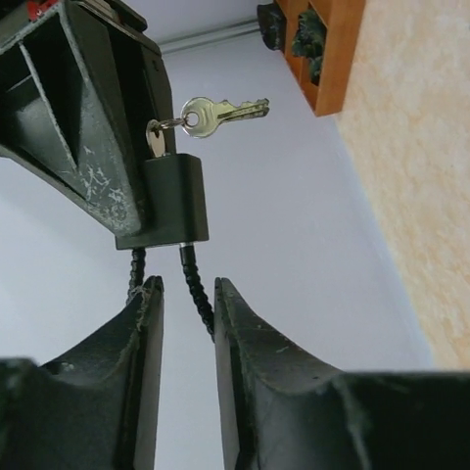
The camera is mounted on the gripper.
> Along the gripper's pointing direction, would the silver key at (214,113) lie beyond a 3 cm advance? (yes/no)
yes
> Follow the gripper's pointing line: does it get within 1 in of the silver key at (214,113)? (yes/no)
no
